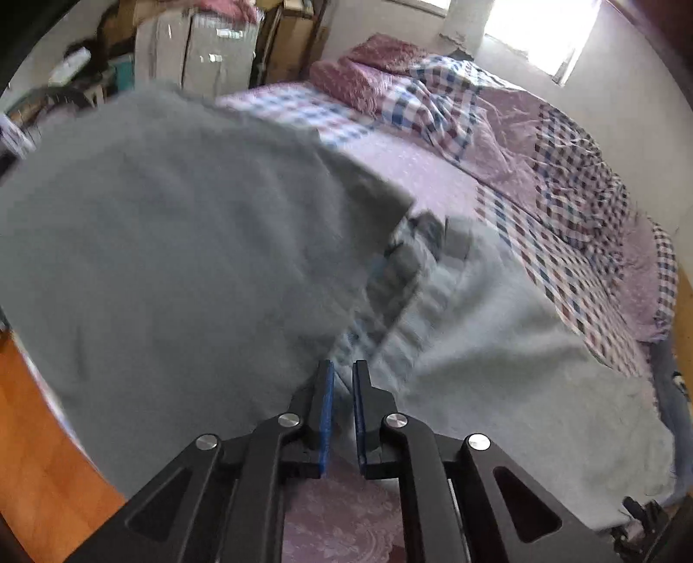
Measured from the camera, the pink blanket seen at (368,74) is 48.7 cm away.
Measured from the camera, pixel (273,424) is 7.3 cm away.
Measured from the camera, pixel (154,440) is 8.1 cm away.
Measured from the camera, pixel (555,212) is 51.0 cm away.
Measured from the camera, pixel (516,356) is 15.5 cm away.
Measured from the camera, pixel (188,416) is 9.0 cm away.
